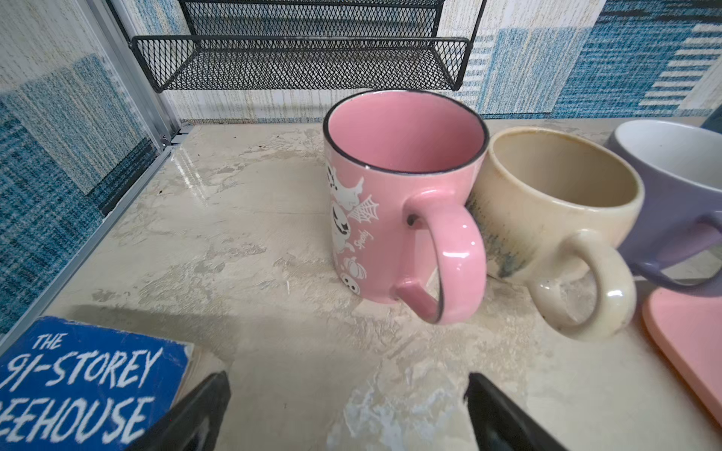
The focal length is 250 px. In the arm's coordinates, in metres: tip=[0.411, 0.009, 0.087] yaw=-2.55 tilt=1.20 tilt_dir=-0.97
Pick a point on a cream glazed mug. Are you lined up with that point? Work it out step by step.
Cream glazed mug: pixel (538, 218)
Going straight down, the gripper lands at: (346, 400)
Gap right in the picture ~ 0.111 m
Gap up in the picture ~ 0.069 m
Picture right, in the arm's axes = (cos(yaw), sin(yaw)) = (cos(-2.55), sin(-2.55)) = (-0.830, -0.558)
Picture up, in the arm's axes = (-sin(yaw), cos(yaw)) = (0.558, -0.830)
Move = gap right * picture right + gap up * picture up = 0.111 * (-0.830, -0.558) + 0.069 * (0.558, -0.830) = (-0.054, -0.119) m
Goal = tip + move = (0.411, 0.009) + (-0.054, -0.119) = (0.357, -0.110) m
Distance to move = sqrt((-0.054)**2 + (-0.119)**2) = 0.131 m
Lined up (within 0.02 m)? 0.131 >= 0.02, so no
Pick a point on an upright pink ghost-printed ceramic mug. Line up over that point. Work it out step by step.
Upright pink ghost-printed ceramic mug: pixel (375, 233)
Going straight down, the gripper lands at: (346, 400)
Gap right in the picture ~ 0.017 m
Gap up in the picture ~ 0.059 m
Picture right, in the arm's axes = (cos(yaw), sin(yaw)) = (cos(-2.55), sin(-2.55)) = (-0.830, -0.558)
Picture up, in the arm's axes = (-sin(yaw), cos(yaw)) = (0.558, -0.830)
Move = gap right * picture right + gap up * picture up = 0.017 * (-0.830, -0.558) + 0.059 * (0.558, -0.830) = (0.019, -0.058) m
Goal = tip + move = (0.411, 0.009) + (0.019, -0.058) = (0.430, -0.049) m
Distance to move = sqrt(0.019**2 + (-0.058)**2) = 0.061 m
Lined up to begin with (within 0.02 m)? 0.061 >= 0.02, so no
